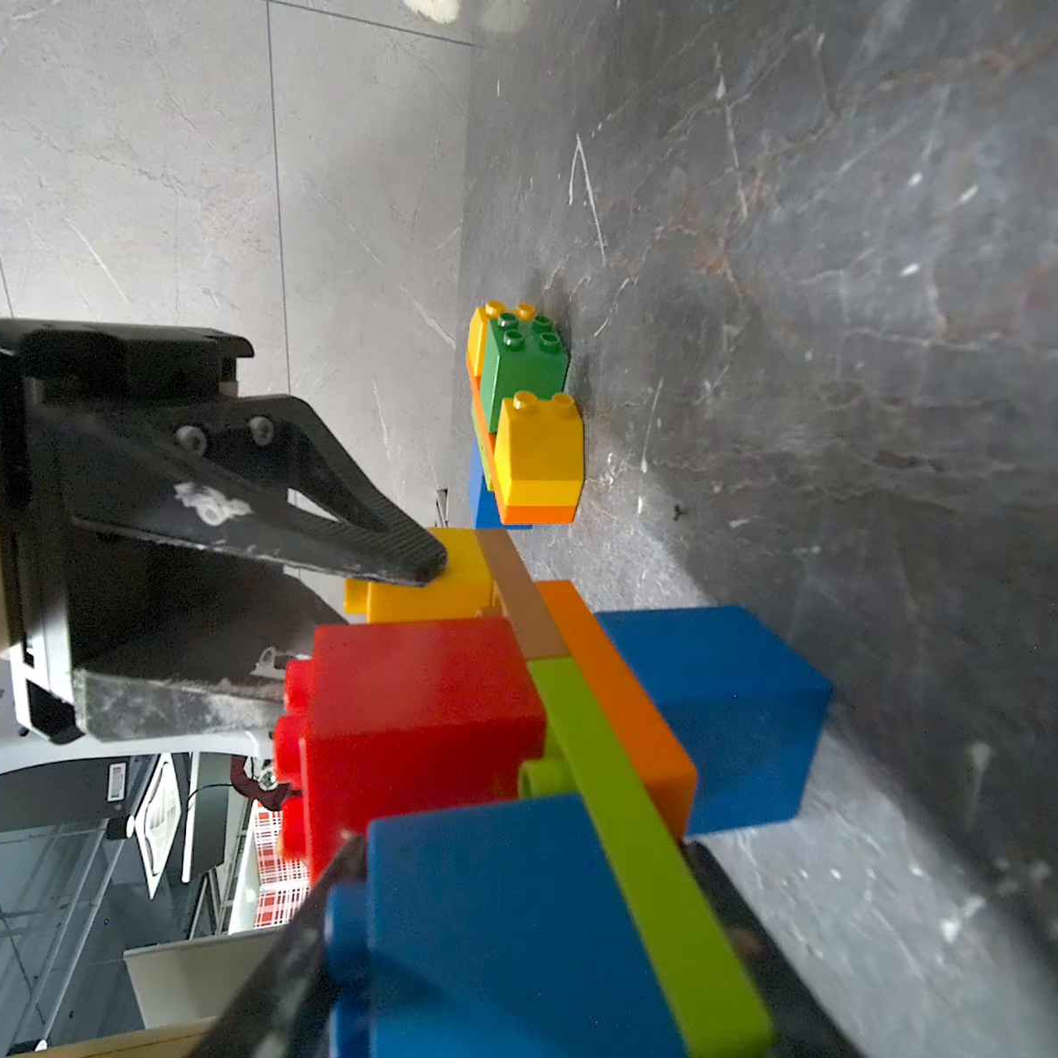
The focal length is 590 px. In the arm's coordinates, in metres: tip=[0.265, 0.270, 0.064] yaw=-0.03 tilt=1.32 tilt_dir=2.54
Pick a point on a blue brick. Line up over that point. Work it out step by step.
Blue brick: at (741, 699)
Where the gripper would land: (842, 829)
Error right in the picture ≈ -0.003 m
Error up in the picture ≈ 0.023 m
Picture right, in the arm's axes = (cos(yaw), sin(yaw)) = (cos(-0.03), sin(-0.03)) = (1.000, -0.030)
Picture up, in the arm's axes = (-sin(yaw), cos(yaw)) = (0.030, 1.000)
Move = error right * picture right + error up * picture up = -0.003 * (1.000, -0.030) + 0.023 * (0.030, 1.000) = (-0.002, 0.023) m
Target = tip + move = (0.265, 0.270) + (-0.002, 0.023) = (0.263, 0.293) m
Distance to move = sqrt((-0.002)^2 + 0.023^2) = 0.023 m
Already lined up (within 0.02 m)? 0.023 >= 0.02, so no
